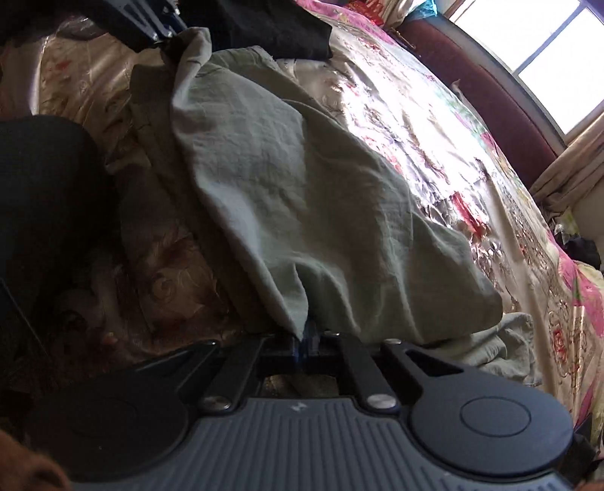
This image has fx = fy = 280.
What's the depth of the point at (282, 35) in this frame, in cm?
~29.6 centimetres

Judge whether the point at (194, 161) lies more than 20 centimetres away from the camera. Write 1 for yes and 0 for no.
0

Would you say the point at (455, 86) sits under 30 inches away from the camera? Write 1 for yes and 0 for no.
0

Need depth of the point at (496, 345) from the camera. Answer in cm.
~22.7 centimetres

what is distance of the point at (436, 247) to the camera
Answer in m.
~0.169 metres

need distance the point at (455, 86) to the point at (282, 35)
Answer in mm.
~1922 millimetres

